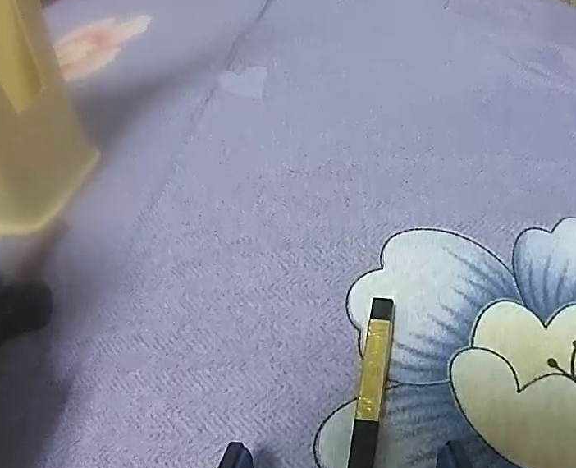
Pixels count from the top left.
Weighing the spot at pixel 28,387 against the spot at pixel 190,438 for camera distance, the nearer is the spot at pixel 190,438.
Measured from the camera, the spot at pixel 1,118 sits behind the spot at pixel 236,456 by 75 mm.
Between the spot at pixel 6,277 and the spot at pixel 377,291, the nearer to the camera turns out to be the spot at pixel 377,291.
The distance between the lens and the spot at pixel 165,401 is 144 mm.
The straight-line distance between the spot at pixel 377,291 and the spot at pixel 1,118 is 166 mm.
